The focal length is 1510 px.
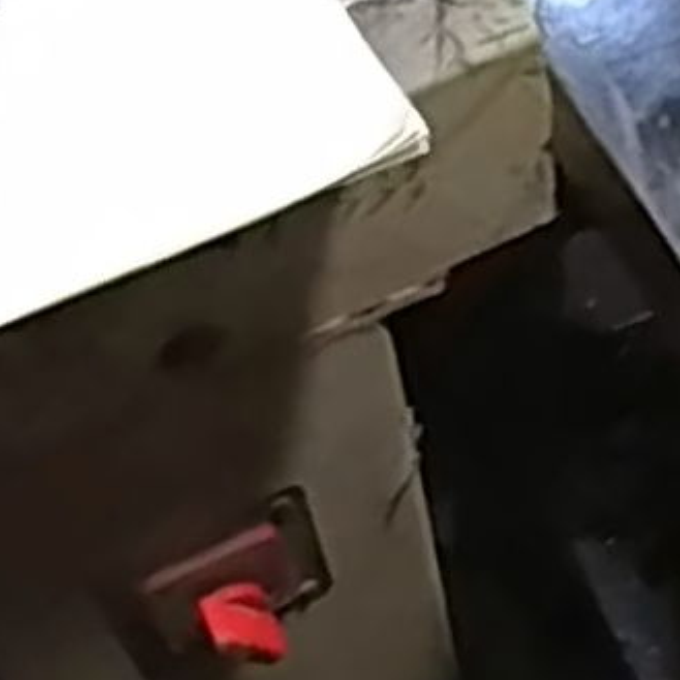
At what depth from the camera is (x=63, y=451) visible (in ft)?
1.825

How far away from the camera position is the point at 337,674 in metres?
0.751

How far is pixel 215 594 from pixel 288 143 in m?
0.253

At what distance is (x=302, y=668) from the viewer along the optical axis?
735mm

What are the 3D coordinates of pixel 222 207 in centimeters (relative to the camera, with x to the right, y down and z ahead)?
(-3.4, -3.8, 43.5)

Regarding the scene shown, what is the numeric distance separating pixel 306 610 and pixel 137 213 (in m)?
0.317

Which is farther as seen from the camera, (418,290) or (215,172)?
(418,290)

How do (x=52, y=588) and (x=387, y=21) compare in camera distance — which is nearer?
(x=387, y=21)

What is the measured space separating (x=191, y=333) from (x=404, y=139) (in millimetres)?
128

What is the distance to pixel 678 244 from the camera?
496 millimetres

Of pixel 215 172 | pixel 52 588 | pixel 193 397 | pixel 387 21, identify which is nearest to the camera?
pixel 215 172

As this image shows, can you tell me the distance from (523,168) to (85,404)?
0.583ft

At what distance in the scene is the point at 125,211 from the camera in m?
0.438

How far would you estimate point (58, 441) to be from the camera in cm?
54.8

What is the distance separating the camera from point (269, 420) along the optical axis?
592mm

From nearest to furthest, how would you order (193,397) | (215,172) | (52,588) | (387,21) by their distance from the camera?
(215,172), (387,21), (193,397), (52,588)

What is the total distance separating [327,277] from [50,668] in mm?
229

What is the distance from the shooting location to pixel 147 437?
572 mm

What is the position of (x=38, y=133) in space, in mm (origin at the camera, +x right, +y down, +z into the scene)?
(-93, -64, 467)

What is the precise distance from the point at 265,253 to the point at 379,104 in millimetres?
90

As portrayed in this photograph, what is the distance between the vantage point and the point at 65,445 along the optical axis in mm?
553

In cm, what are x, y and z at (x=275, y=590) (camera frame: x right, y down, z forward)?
(-2.8, 10.8, 66.3)
